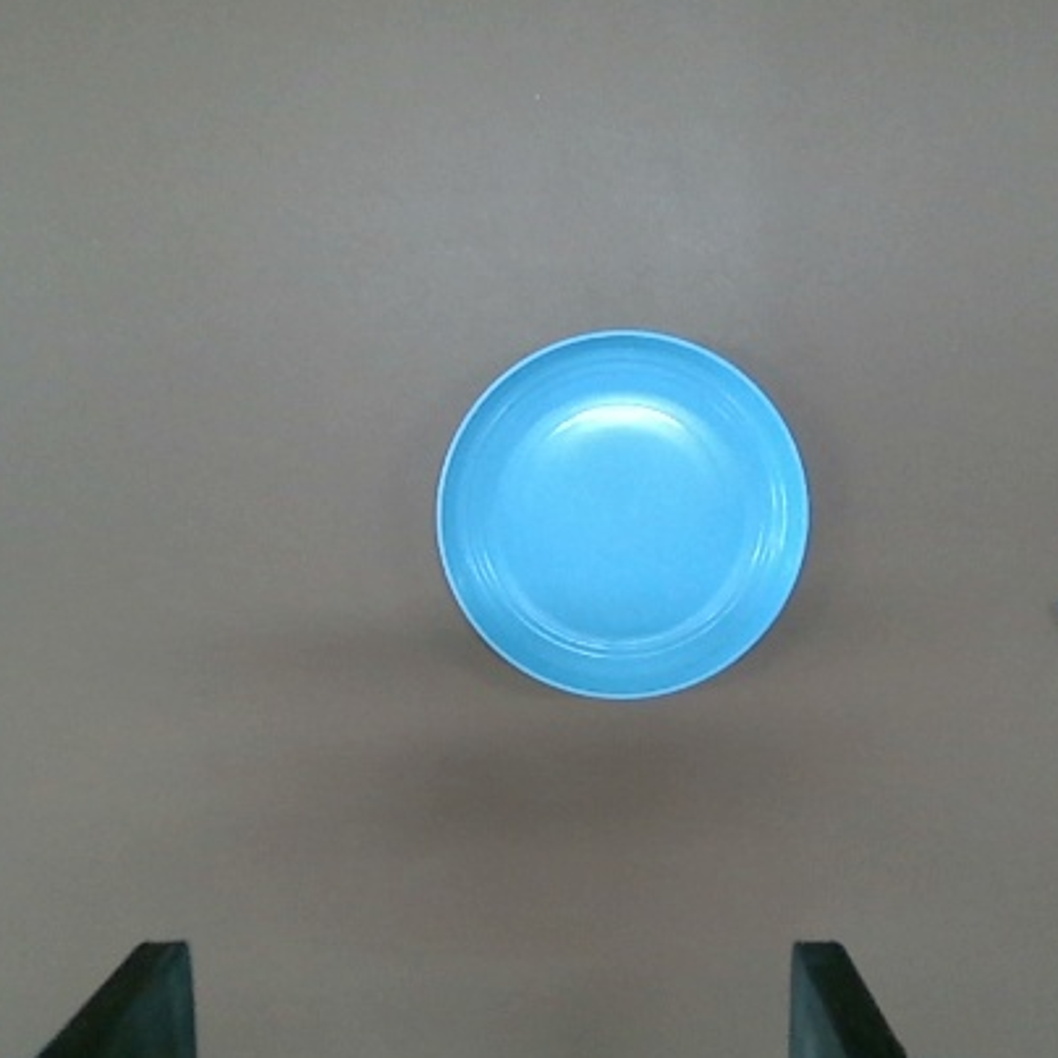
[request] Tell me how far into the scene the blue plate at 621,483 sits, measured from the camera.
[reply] It's roughly 0.554 m from the lens.
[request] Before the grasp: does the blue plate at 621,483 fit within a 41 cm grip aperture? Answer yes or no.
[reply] Yes.
